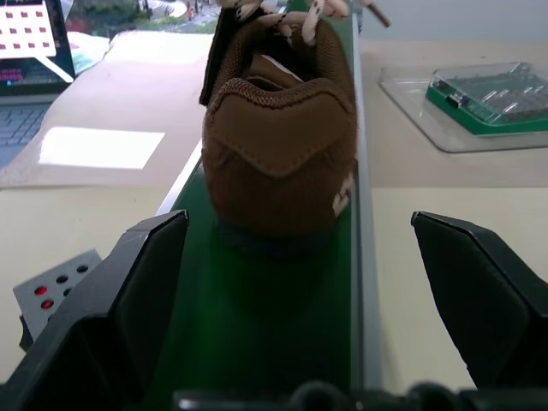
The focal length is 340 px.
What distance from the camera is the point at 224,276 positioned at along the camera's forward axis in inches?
4.66

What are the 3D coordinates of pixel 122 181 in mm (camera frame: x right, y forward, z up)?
(-116, 260, 19)

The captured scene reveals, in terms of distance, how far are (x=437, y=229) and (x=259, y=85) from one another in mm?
70

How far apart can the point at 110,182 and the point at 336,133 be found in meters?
0.21

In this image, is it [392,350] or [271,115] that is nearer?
[271,115]

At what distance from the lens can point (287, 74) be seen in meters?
0.12

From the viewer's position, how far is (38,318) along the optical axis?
0.429ft

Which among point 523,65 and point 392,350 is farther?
point 523,65

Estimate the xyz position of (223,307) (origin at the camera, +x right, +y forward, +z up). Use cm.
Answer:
(-1.6, 11.0, -3.3)

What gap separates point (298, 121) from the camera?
99mm

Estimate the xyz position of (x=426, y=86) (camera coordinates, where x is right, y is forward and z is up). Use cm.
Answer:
(18.5, 40.4, 14.7)

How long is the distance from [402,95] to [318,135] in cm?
33.5

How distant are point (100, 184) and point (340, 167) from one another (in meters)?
0.21

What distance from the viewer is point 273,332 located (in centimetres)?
10.5

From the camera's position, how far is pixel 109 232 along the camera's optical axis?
0.733 feet

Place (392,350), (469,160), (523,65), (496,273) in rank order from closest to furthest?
1. (496,273)
2. (392,350)
3. (469,160)
4. (523,65)

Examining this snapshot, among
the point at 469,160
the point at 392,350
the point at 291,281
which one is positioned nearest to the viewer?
the point at 291,281

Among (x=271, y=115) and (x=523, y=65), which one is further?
(x=523, y=65)

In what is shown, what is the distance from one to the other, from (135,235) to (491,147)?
33.9 cm

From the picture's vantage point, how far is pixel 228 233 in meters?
0.12

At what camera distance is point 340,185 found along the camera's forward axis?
0.11 m

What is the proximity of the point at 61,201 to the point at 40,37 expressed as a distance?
0.38 metres

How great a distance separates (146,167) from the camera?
0.27 metres
